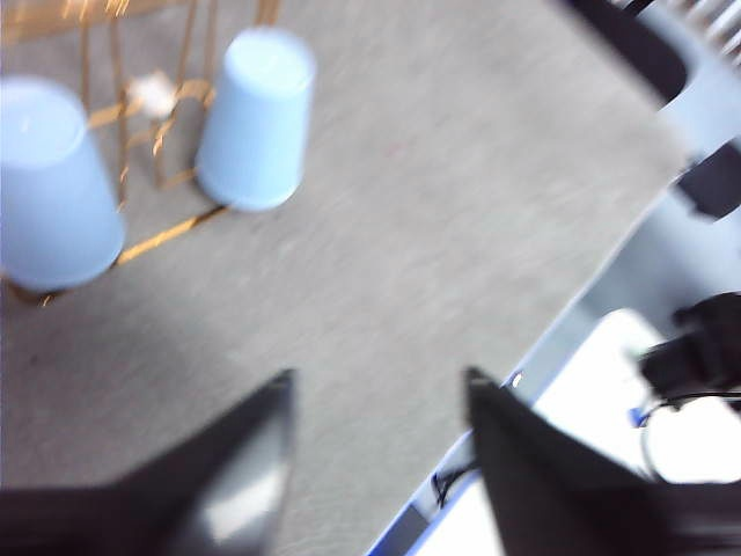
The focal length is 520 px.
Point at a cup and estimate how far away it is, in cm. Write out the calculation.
Location: (252, 141)
Edge pixels: (212, 106), (307, 132)
Size in the image = sqrt((307 - 212)**2 + (132 - 106)**2) = 98 px
Actual size ~ 7.1 cm
Distance from the camera = focal length * actual size / size in the image = 520 * 7.1 / 98 = 37.7 cm
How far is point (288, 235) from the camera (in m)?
0.478
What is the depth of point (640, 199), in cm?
68.4
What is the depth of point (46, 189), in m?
0.286
